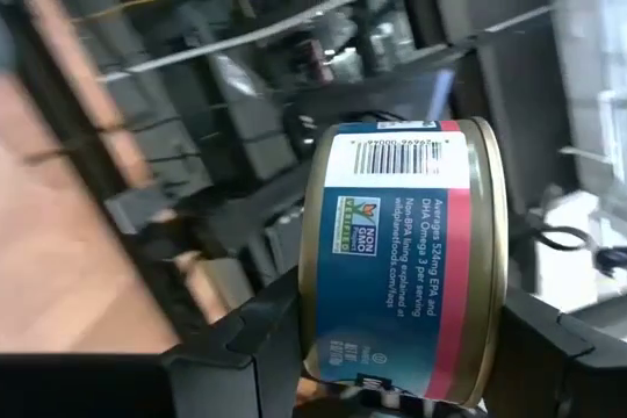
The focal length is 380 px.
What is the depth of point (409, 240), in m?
0.08
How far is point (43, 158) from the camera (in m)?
0.43
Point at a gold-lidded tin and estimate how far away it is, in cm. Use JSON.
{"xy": [379, 314], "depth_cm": 8.3}
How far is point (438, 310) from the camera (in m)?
0.08
